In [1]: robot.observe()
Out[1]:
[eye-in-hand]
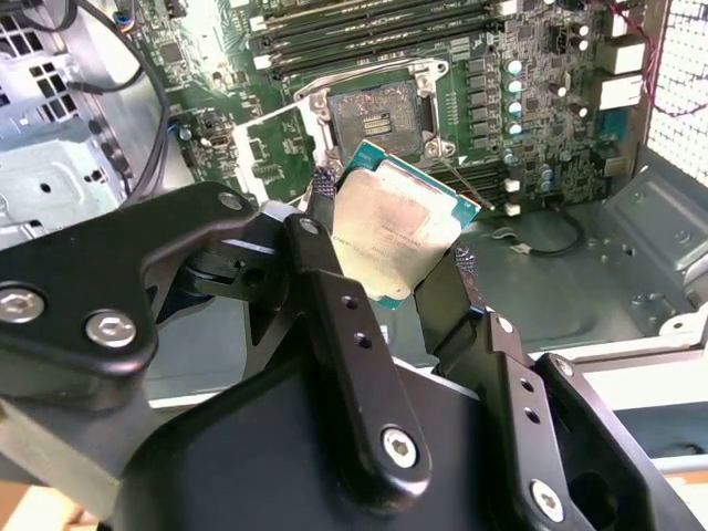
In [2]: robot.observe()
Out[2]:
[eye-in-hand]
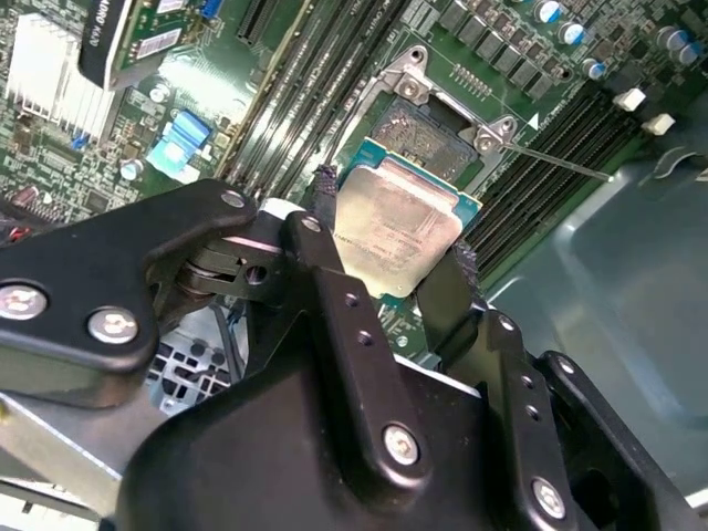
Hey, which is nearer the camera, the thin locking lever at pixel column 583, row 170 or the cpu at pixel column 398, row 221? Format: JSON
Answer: {"estimate": "cpu"}
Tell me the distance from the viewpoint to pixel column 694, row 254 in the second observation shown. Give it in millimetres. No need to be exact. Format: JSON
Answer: {"estimate_mm": 171}
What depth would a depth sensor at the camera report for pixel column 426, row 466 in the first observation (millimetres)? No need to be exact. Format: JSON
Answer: {"estimate_mm": 62}
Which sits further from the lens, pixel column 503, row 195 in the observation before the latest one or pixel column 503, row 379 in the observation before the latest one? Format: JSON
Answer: {"estimate": "pixel column 503, row 195 in the observation before the latest one"}
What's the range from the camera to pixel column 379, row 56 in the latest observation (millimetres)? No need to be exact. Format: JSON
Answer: {"estimate_mm": 197}
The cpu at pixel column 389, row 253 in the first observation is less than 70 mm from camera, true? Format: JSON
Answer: {"estimate": false}
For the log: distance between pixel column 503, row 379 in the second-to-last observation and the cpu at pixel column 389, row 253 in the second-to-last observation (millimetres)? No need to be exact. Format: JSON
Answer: {"estimate_mm": 63}
